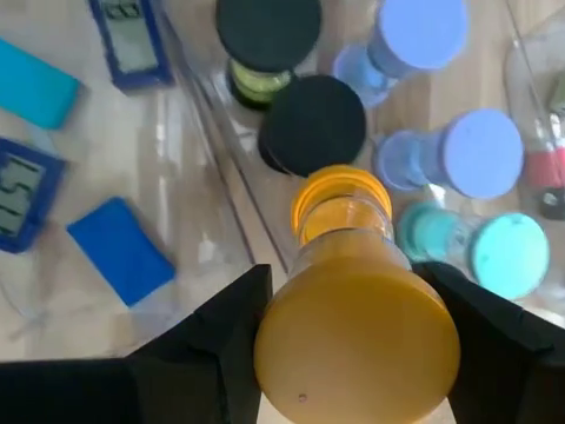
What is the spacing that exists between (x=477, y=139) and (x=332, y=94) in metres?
0.074

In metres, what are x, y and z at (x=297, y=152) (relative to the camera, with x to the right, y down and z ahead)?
(0.007, -0.026, 0.167)

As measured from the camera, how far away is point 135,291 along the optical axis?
0.801ft

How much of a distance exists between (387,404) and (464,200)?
24.8 centimetres

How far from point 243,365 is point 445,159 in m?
0.144

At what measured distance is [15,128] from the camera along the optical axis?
248mm

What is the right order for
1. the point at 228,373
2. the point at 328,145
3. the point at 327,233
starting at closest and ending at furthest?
the point at 228,373, the point at 327,233, the point at 328,145

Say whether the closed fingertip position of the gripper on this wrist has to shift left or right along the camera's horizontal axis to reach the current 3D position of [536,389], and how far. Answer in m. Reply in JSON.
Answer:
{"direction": "right", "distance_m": 0.019}

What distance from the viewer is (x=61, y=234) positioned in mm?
256

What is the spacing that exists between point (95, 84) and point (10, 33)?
5.5cm

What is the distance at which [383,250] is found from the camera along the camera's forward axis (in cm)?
8.7

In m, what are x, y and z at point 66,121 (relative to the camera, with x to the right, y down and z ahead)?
(-0.135, -0.057, 0.251)

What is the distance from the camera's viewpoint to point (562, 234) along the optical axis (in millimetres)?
292

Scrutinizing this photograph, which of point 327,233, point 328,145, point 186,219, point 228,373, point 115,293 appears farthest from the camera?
point 186,219

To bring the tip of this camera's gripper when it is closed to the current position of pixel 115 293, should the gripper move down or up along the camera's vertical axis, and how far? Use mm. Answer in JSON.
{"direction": "down", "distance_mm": 32}

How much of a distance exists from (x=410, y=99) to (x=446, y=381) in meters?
0.243

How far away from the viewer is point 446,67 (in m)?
0.278

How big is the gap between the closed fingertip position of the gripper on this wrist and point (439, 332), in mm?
38

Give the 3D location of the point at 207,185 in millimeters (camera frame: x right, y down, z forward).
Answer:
(-50, -18, 264)

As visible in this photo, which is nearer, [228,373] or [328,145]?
[228,373]

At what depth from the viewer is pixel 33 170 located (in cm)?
23.5

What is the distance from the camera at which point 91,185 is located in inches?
10.05

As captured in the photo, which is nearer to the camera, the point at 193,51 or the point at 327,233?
the point at 327,233

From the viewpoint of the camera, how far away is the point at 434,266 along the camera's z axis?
0.326 ft

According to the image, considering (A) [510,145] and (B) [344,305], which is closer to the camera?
(B) [344,305]

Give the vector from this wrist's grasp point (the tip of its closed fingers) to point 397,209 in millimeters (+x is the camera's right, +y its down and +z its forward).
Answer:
(66, -21, 172)

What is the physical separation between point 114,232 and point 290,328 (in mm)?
198
